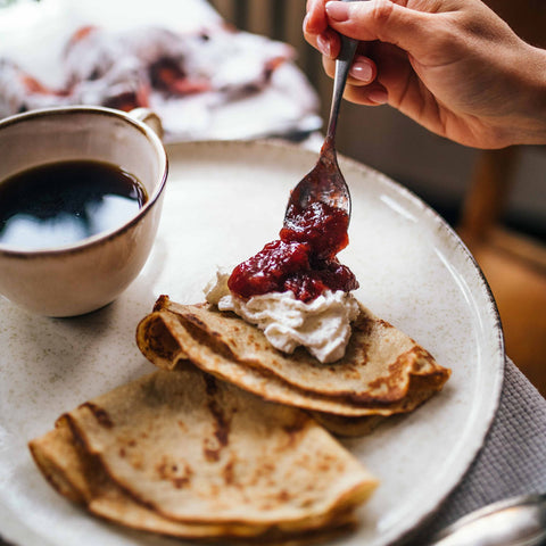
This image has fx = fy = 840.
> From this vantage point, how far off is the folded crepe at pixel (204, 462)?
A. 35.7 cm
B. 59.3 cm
A
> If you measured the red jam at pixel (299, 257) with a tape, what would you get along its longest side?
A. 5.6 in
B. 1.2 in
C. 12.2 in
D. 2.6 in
D
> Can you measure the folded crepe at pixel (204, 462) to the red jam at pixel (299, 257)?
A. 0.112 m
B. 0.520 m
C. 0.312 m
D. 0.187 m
A
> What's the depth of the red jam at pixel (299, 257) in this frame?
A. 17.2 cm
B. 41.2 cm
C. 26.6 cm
B
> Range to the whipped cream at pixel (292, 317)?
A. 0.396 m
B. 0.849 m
A
